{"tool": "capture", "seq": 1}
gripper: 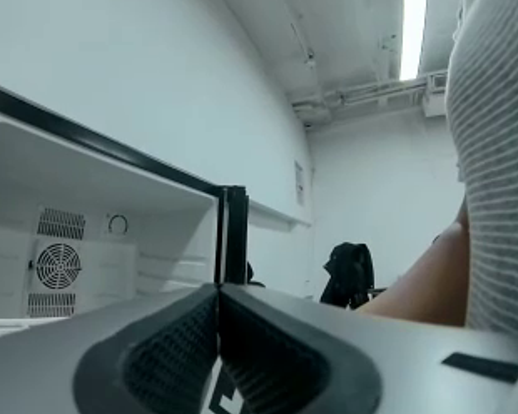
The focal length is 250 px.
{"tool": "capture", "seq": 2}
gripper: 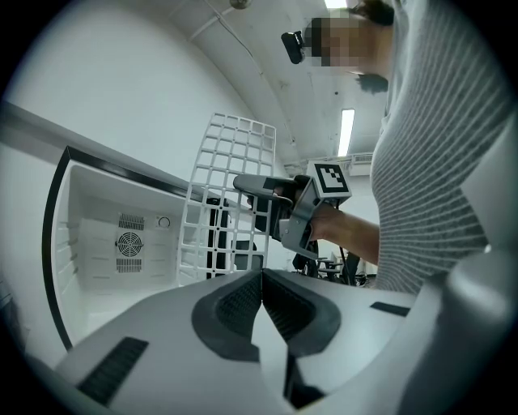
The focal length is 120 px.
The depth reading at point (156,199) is 1 ft.
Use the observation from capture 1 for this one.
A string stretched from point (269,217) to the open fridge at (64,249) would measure 7 ft.
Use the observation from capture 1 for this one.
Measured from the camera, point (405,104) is 11 ft away.
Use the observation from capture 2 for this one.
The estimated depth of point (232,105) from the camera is 4 ft.
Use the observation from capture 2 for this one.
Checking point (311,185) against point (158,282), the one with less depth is point (311,185).
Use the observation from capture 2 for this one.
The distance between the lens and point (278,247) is 9 ft.
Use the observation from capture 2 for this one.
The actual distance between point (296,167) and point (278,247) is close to 7 ft.
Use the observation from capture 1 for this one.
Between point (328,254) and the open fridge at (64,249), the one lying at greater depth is point (328,254).
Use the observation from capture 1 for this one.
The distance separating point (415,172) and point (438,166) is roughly 1 ft.
